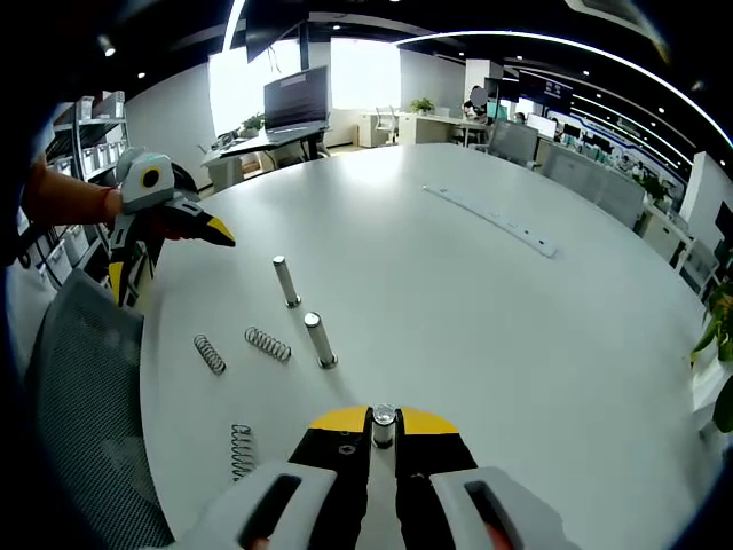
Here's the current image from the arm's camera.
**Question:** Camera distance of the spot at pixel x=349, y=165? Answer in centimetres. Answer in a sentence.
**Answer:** The range from the camera to the spot at pixel x=349, y=165 is 62.0 cm.

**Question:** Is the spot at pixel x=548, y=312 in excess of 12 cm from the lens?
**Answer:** Yep.

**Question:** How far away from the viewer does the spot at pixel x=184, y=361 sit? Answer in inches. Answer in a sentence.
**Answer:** From where the picture was taken, the spot at pixel x=184, y=361 is about 7.3 in away.

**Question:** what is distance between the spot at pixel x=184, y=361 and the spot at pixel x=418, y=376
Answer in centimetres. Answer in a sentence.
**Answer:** Taking depth into account, the spot at pixel x=184, y=361 and the spot at pixel x=418, y=376 are 23.6 cm apart.

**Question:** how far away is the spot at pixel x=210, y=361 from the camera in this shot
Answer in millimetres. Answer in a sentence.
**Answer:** From the lens, the spot at pixel x=210, y=361 is about 184 mm away.

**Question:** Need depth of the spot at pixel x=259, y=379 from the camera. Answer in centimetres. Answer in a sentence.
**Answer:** The spot at pixel x=259, y=379 is at a depth of 18.2 cm.

